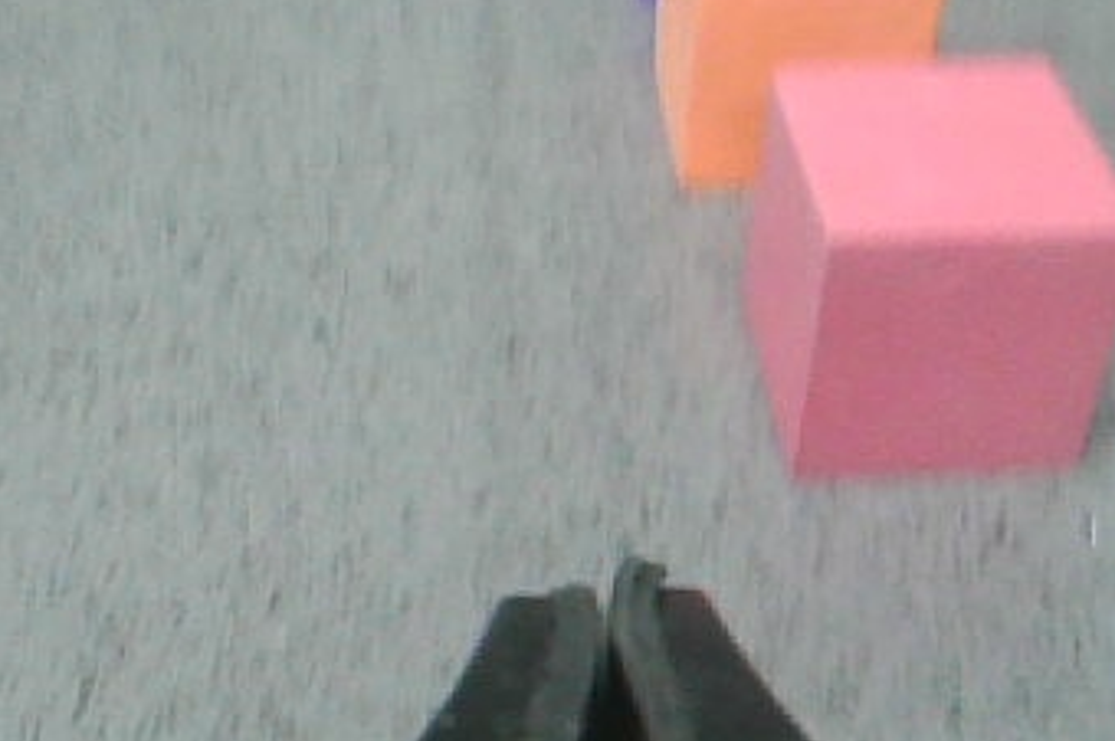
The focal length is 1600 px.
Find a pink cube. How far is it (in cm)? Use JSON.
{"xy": [942, 221], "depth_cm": 29.4}
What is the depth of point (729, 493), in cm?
32.2
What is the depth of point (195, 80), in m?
0.442
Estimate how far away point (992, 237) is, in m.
0.292
